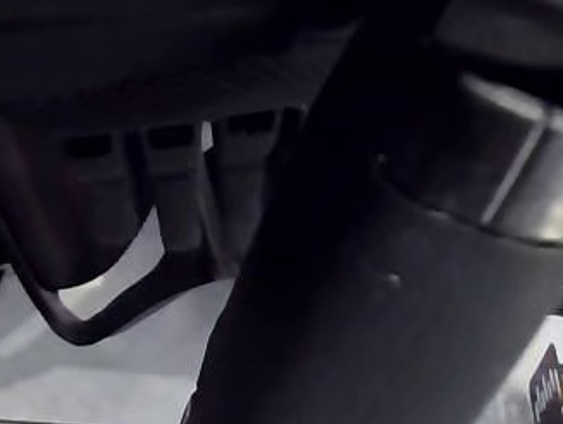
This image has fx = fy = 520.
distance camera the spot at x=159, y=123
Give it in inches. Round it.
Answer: About 3 in
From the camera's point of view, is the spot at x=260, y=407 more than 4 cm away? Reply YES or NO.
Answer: YES
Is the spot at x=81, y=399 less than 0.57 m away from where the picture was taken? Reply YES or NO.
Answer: NO
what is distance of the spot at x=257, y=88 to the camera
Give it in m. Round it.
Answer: About 0.08 m
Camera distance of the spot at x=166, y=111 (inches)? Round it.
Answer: About 3 in
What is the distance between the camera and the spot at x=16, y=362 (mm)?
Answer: About 900 mm
